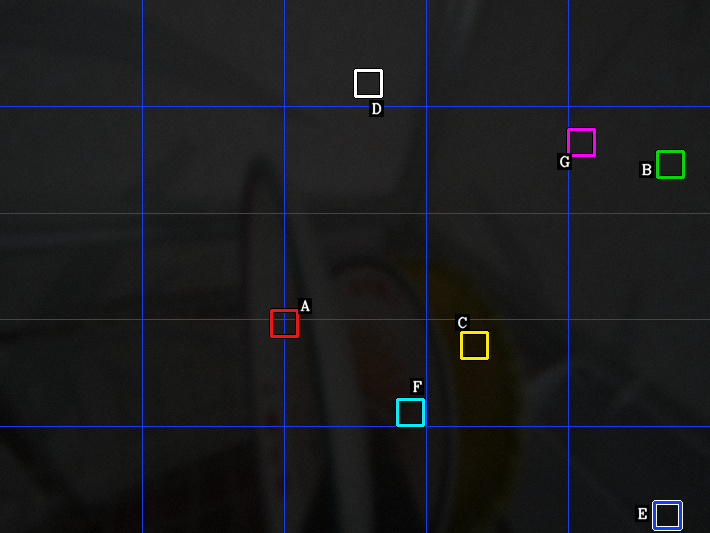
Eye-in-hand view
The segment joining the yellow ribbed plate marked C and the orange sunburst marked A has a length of 117 millimeters.
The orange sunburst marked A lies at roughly 183 millimeters from the camera.
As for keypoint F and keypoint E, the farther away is keypoint E.
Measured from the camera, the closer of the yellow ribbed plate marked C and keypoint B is the yellow ribbed plate marked C.
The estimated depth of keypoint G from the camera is 262 millimeters.
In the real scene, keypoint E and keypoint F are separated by 256 millimeters, point to point.
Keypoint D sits 339 millimeters from the camera.
